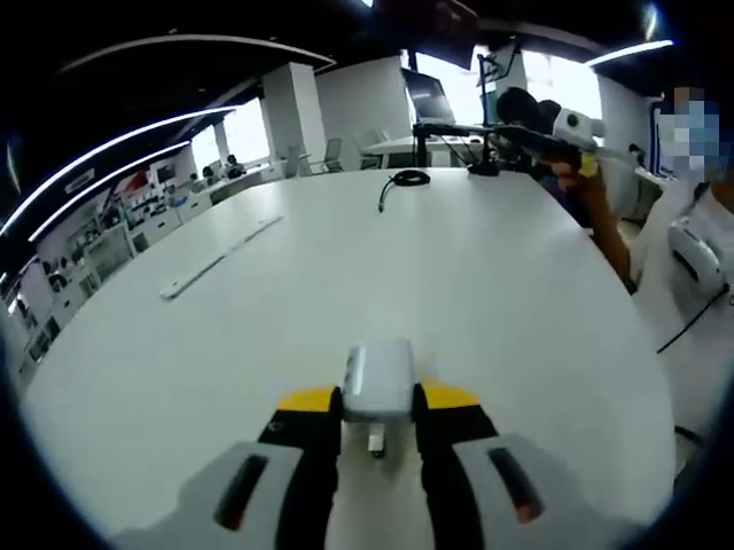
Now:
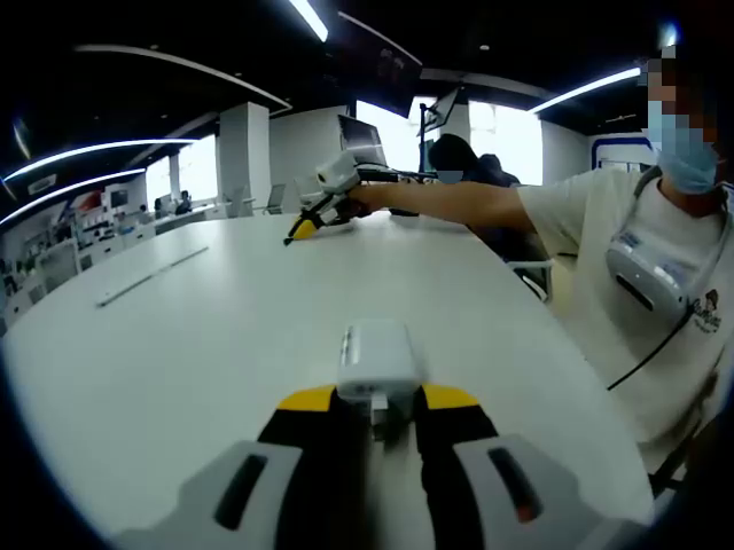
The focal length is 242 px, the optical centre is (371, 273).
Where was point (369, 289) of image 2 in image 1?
[485, 277]
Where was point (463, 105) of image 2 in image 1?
[518, 55]
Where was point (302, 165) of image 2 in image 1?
[359, 117]
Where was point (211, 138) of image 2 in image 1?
[255, 101]
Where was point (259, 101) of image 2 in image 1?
[301, 60]
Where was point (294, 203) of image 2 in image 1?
[353, 156]
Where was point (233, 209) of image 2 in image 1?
[290, 167]
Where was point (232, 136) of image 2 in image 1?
[278, 97]
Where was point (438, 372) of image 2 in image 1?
[562, 382]
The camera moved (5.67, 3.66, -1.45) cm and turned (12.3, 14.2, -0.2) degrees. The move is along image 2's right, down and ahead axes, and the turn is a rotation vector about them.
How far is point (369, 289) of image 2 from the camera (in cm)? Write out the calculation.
Match in image 1: (485, 277)
Lens distortion: too large to triangulate
Depth ≈ 24.6 cm
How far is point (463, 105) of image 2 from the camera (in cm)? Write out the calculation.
Match in image 1: (518, 55)
Lens distortion: too large to triangulate
Depth ≈ 364.9 cm
